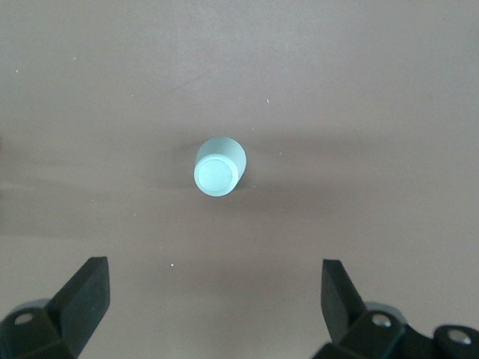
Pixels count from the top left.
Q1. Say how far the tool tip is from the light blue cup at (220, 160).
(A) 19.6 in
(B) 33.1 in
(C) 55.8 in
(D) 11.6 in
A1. D

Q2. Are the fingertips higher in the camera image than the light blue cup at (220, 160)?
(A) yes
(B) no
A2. B

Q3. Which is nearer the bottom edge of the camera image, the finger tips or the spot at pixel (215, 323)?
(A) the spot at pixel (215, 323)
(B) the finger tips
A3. A

